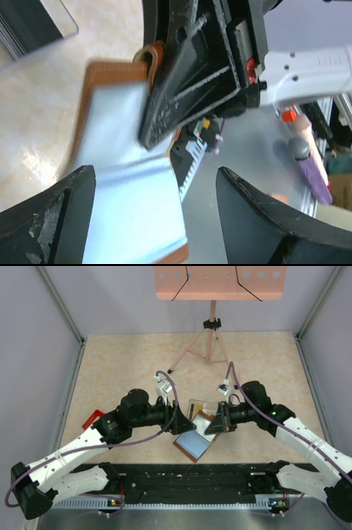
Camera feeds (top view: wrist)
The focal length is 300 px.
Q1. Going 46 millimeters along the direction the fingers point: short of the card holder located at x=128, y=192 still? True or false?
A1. False.

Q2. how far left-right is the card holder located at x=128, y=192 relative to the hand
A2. Left 17 millimeters.

